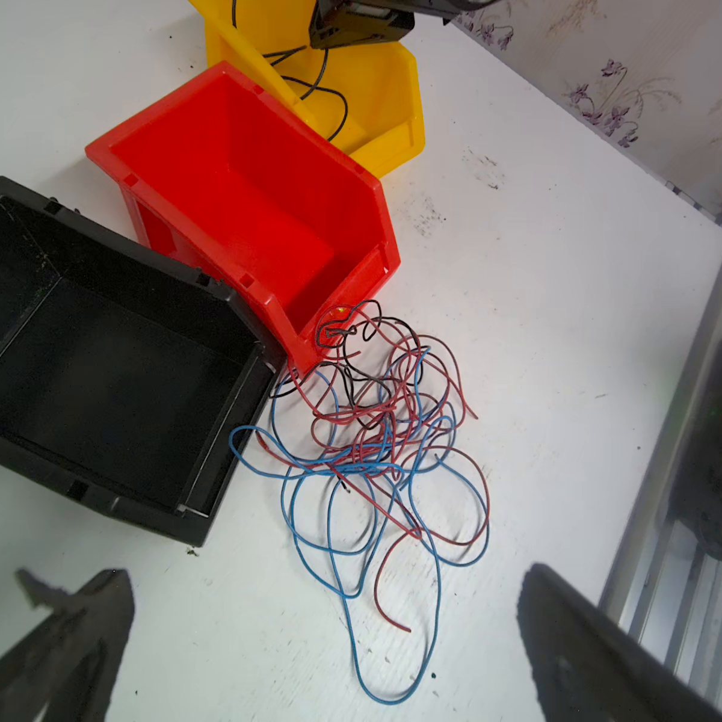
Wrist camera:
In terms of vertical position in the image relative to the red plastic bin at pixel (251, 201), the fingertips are further down.
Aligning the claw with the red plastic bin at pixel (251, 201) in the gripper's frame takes 62 mm to the left and 43 mm up.
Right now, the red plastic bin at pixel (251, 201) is 303 mm from the gripper tips.
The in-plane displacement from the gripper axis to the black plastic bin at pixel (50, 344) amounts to 181 mm to the left and 26 mm down.
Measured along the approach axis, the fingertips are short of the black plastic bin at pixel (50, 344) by 179 mm.
